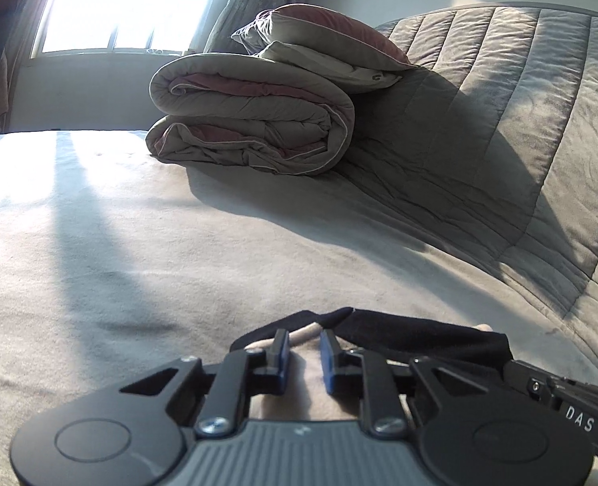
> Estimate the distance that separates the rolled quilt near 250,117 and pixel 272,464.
around 69.2 cm
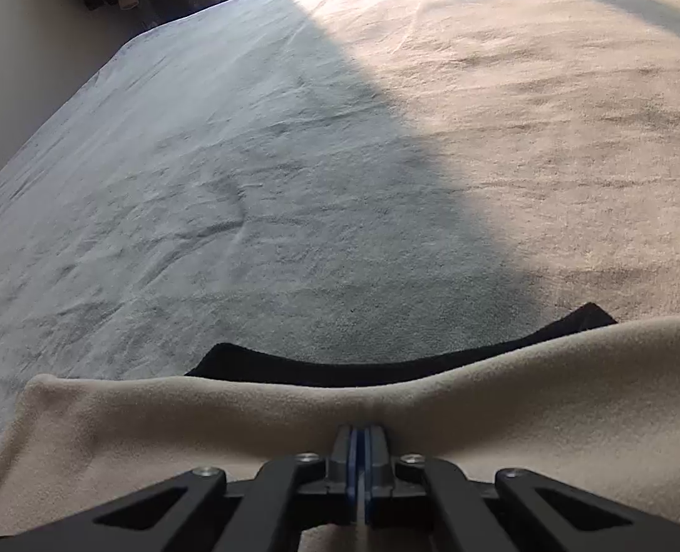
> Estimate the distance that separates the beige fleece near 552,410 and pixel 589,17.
around 39.0 cm
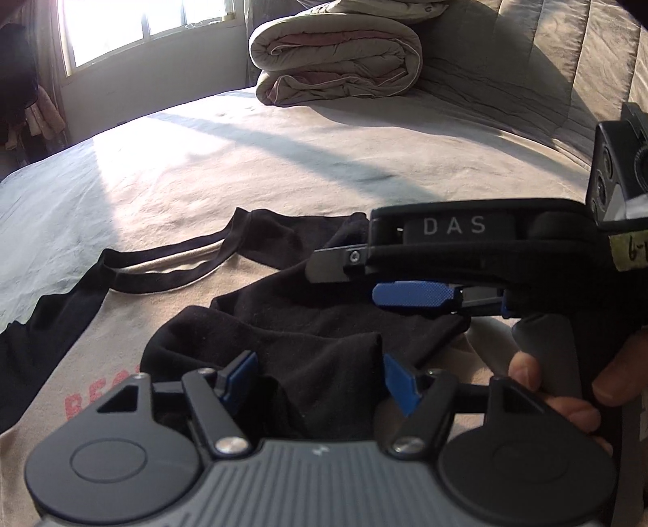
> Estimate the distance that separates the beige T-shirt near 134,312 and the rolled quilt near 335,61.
around 81.2 cm
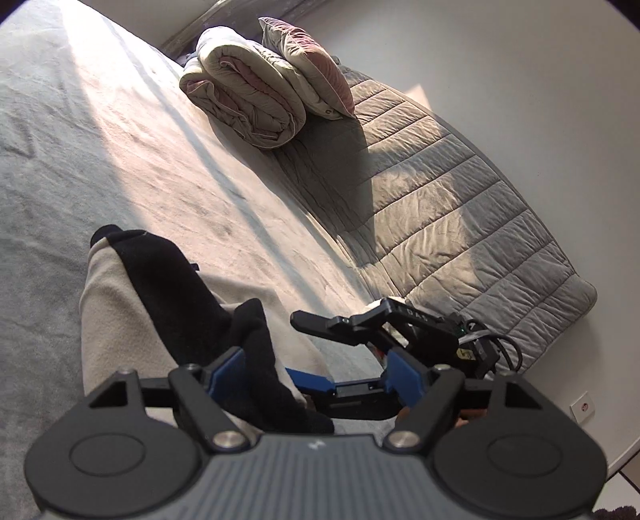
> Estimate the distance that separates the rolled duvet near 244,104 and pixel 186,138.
around 51.3 cm
